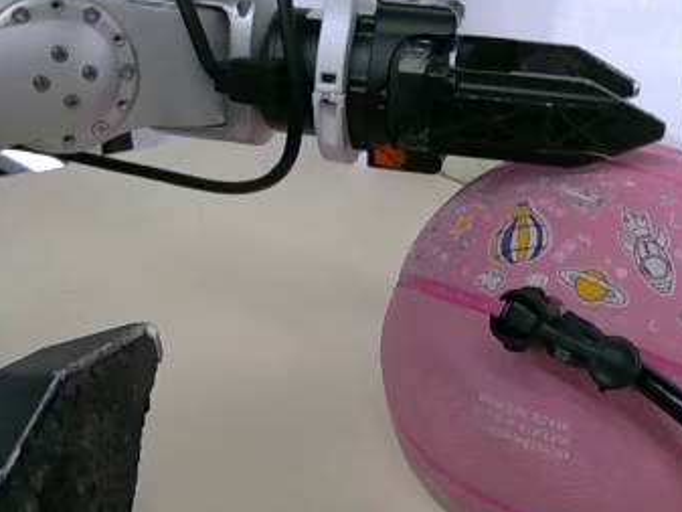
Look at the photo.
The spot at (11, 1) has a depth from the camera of 27.2 cm.
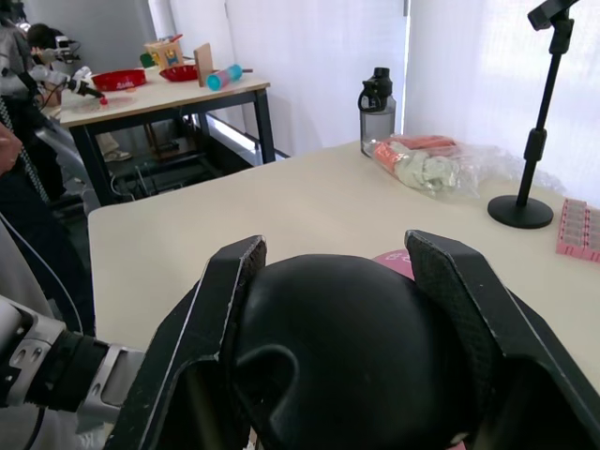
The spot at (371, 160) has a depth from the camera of 92.3 cm.
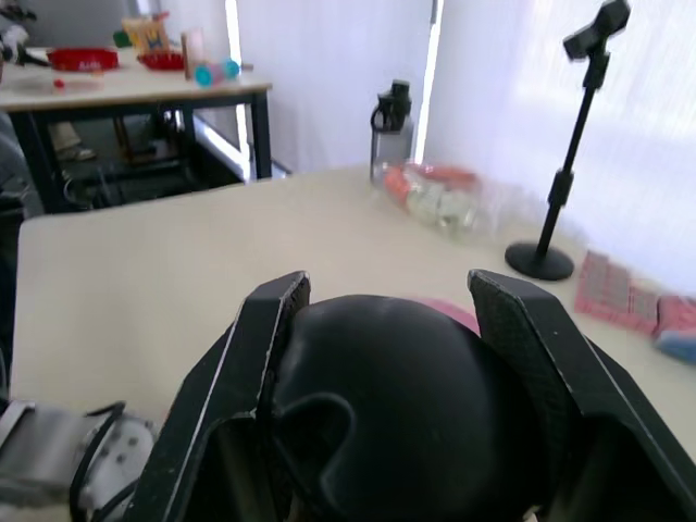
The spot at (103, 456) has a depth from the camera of 28.7 cm.
